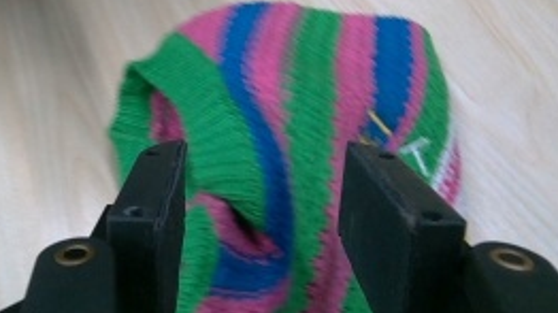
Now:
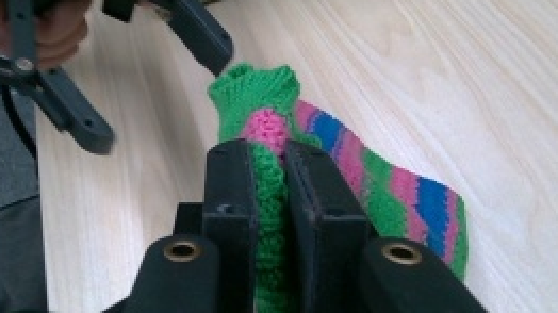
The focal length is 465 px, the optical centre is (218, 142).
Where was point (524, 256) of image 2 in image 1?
[525, 155]
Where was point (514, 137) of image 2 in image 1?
[501, 17]
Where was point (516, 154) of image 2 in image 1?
[505, 36]
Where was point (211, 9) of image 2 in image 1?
out of view
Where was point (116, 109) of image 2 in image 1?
[21, 37]
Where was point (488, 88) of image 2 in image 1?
out of view
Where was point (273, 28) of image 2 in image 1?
out of view
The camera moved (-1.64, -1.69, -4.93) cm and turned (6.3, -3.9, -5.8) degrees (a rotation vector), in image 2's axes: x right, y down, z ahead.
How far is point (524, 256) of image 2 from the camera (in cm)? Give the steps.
Same point in image 1: (525, 155)
Lens distortion: small
With the camera's turn undone = (525, 155) rotated by (-6.3, 3.9, 5.8) degrees = (571, 243)
Parallax in x = 571 - 524 = 47 px
Pixels from centre = 571 - 218 = 353 px
Depth = (focal length × move right - pixels from centre × move ahead) / parallax = (465 × (-1.64) - 353 × (-4.93)) / 47 = (-762.6 - (-1740.29)) / 47 = 977.69 / 47 = 20.8 cm
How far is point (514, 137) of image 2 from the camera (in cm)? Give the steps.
Same point in image 1: (501, 17)
Lens distortion: small
With the camera's turn undone = (501, 17) rotated by (-6.3, 3.9, 5.8) degrees = (549, 97)
Parallax in y = 97 - 137 = -40 px
Pixels from centre = 97 - 142 = -45 px
Depth = (focal length × move down - pixels from centre × move ahead) / parallax = (465 × (-1.69) - (-45) × (-4.93)) / (-40) = (-785.85 - 221.85) / (-40) = -1007.7 / (-40) = 25.2 cm
